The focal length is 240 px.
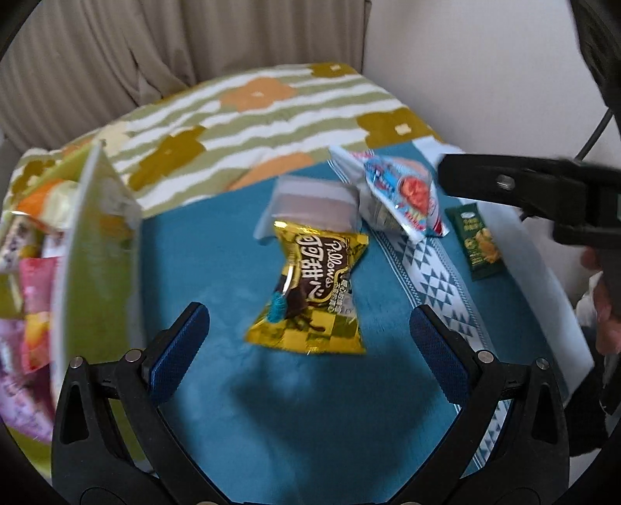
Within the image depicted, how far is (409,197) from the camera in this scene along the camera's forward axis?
0.171 meters

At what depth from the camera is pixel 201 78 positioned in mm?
921

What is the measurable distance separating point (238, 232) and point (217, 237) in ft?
0.078

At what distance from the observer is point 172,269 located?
0.216 meters

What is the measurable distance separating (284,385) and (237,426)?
0.184 ft

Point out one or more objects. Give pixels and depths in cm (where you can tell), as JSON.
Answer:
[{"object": "dark green bar", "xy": [479, 242], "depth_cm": 22.1}, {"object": "green box", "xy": [97, 248]}, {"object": "gold-and-brown snack pack", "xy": [310, 289], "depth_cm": 15.6}, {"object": "pale pink-and-white packet", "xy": [314, 205], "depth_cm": 21.4}, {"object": "teal cloth", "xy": [217, 264], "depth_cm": 22.0}]

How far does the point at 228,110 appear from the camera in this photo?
2.323ft

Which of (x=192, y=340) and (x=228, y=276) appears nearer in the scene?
(x=192, y=340)

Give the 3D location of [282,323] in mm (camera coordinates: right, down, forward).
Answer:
(-18, 56, 152)

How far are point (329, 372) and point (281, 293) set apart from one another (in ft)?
0.265

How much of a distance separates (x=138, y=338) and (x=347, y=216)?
0.229 meters

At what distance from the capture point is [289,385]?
0.540ft

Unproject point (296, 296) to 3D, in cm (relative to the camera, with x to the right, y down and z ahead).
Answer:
(-0.9, 3.7, 15.4)

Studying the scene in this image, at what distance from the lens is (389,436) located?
0.450ft

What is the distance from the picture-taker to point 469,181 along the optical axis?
0.231ft

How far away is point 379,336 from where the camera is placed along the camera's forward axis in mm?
186

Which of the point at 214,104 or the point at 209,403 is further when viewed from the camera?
the point at 214,104

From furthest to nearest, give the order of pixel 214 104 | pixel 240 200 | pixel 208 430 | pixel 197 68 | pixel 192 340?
pixel 197 68
pixel 214 104
pixel 240 200
pixel 208 430
pixel 192 340
